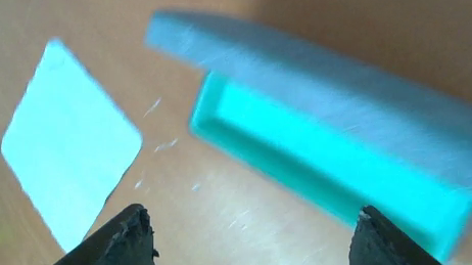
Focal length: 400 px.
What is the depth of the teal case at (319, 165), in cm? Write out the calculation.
True size ≈ 16.1 cm
Edges: (194, 107), (462, 232)
Size in pixels = sqrt((462 - 194)^2 + (232 - 107)^2) = 296 px
Depth = focal length * true size / size in pixels = 400 * 16.1 / 296 = 21.8 cm
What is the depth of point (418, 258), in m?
0.066
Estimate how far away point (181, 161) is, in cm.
28.2
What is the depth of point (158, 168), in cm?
29.1
